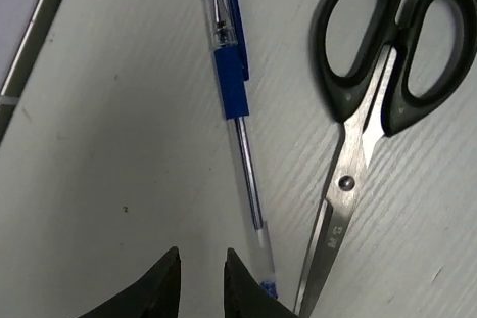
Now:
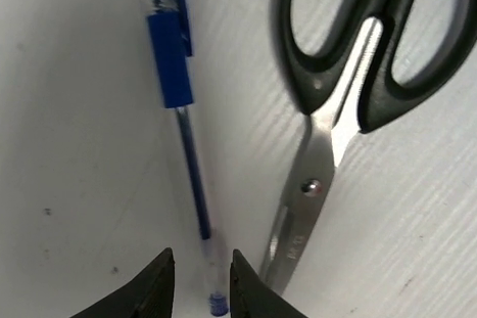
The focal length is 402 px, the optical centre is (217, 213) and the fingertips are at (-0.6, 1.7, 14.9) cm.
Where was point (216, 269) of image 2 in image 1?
[267, 257]
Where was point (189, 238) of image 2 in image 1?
[244, 229]
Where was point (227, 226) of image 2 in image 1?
[277, 218]
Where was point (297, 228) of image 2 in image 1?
[336, 219]
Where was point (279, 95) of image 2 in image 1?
[317, 109]
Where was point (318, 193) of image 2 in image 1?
[352, 189]
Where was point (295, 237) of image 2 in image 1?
[334, 228]
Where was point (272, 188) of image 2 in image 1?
[313, 186]
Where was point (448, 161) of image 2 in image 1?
[463, 160]
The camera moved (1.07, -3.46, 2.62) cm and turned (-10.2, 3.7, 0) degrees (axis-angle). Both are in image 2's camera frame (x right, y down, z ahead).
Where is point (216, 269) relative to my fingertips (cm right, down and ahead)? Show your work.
In image 1: (267, 257)
Lens distortion: small
Without the rotation = (267, 257) rotated by (10.2, -3.7, 0) degrees = (241, 185)
Disparity in y = 185 − 269 = -84 px
Pixels from centre = 185 − 213 = -28 px
Depth = (focal length × move down − pixels from centre × move ahead) ÷ disparity = (402 × (-3.46) − (-28) × 2.62) ÷ (-84) = (-1390.92 − (-73.36)) ÷ (-84) = -1317.56 ÷ (-84) = 15.7 cm
Right of the camera = (x − centre x) × depth ÷ focal length = (216 − 217) × 15.7 ÷ 402 = 0.0 cm
Down from the camera = (y − centre y) × depth ÷ focal length = (269 − 213) × 15.7 ÷ 402 = 2.2 cm
From the fingertips = (right, down, depth) − fingertips = (0.0, 2.2, 15.7) − (-0.6, 1.7, 14.9) = (0.6, 0.5, 0.8) cm
Between the fingers? yes
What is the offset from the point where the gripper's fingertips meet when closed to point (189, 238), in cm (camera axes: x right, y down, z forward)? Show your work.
In image 1: (244, 229)
Lens distortion: small
Without the rotation = (244, 229) rotated by (10.2, -3.7, 0) degrees = (218, 157)
Disparity in y = 157 − 238 = -81 px
Pixels from centre = 157 − 213 = -56 px
Depth = (focal length × move down − pixels from centre × move ahead) ÷ disparity = (402 × (-3.46) − (-56) × 2.62) ÷ (-81) = (-1390.92 − (-146.72)) ÷ (-81) = -1244.2 ÷ (-81) = 15.4 cm
Right of the camera = (x − centre x) × depth ÷ focal length = (189 − 217) × 15.4 ÷ 402 = -1.1 cm
Down from the camera = (y − centre y) × depth ÷ focal length = (238 − 213) × 15.4 ÷ 402 = 1.0 cm
From the fingertips = (right, down, depth) − fingertips = (-1.1, 1.0, 15.4) − (-0.6, 1.7, 14.9) = (-0.5, -0.7, 0.5) cm
Between the fingers? maybe
